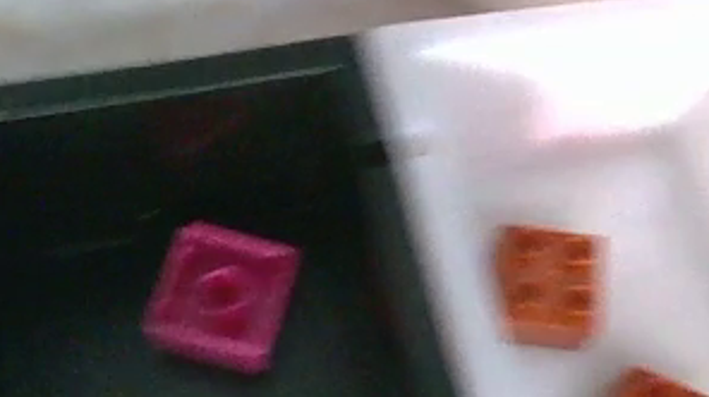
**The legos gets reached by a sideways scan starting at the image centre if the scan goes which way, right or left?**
Left

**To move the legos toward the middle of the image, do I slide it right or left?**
Right

